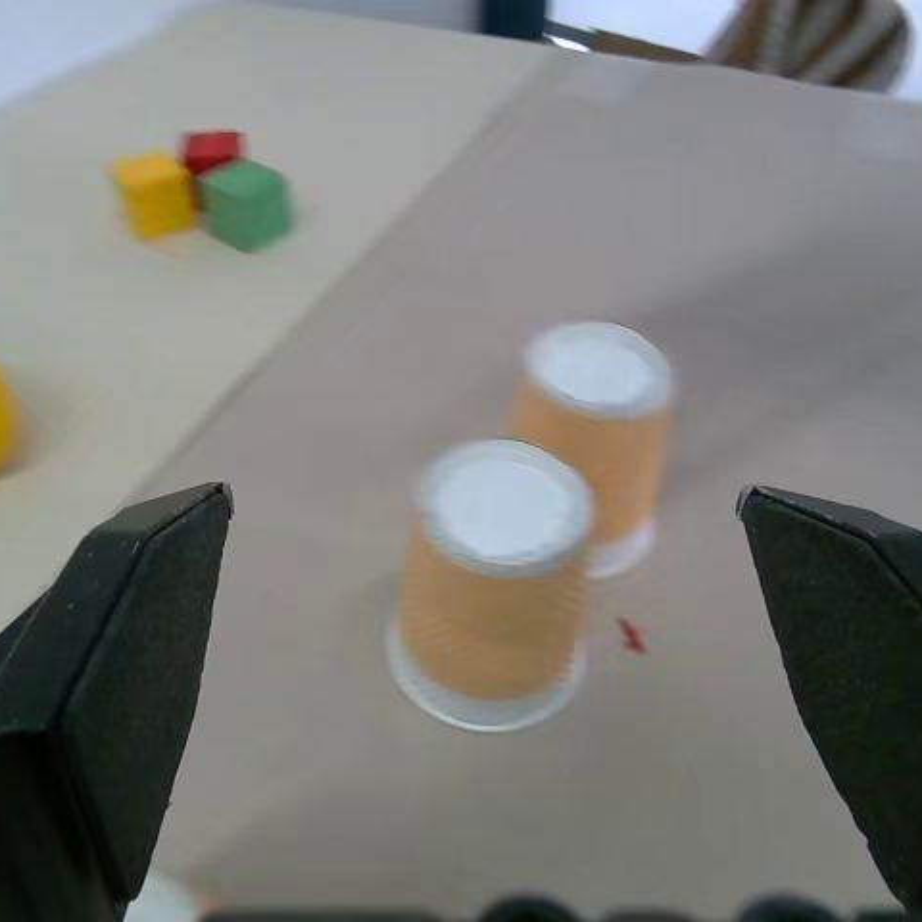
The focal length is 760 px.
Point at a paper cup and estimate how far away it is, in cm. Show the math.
Location: (486, 634)
Endpoints: (405, 580), (583, 590)
Apparent span = √((583 − 405)² + (590 − 580)²) = 178 px
True span ≈ 5.8 cm
Depth = focal length × true span / apparent span = 760 × 5.8 / 178 = 24.8 cm
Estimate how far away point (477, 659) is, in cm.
25.2
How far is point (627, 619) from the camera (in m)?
0.30
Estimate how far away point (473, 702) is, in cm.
26.8
